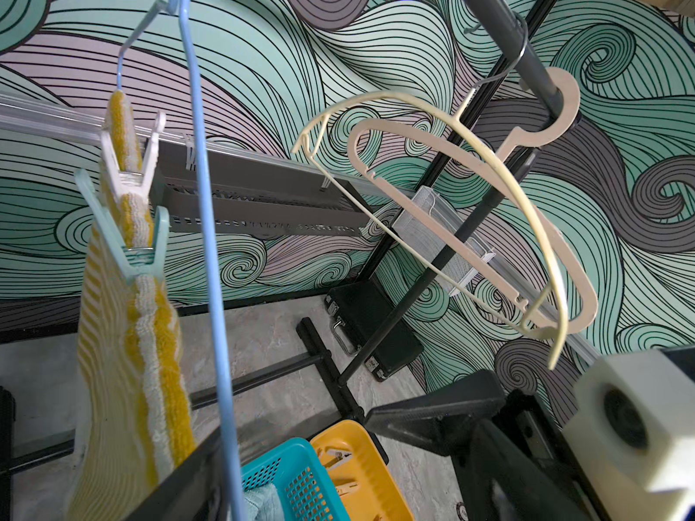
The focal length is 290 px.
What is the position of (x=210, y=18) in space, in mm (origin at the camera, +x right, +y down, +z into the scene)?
(-187, -311, 411)

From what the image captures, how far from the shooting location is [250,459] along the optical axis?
1.801 feet

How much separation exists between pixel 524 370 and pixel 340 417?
0.490 metres

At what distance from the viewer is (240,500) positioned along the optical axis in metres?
0.091

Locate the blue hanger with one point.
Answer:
[208, 252]

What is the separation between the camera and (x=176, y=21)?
1.289ft

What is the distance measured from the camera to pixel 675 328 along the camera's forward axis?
55.2cm

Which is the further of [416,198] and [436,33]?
[416,198]

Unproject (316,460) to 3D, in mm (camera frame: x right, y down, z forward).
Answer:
(-52, 321, 497)

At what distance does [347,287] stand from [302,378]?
1.070ft

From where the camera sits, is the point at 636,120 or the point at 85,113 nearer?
the point at 85,113

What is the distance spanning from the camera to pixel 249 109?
0.522m

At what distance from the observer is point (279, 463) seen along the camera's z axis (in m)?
0.497

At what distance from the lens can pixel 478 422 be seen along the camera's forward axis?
8.8 centimetres

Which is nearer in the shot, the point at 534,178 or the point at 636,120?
the point at 636,120

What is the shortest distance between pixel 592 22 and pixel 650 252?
464 millimetres

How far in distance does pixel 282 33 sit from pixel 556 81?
0.393 meters

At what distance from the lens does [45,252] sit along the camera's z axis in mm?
496
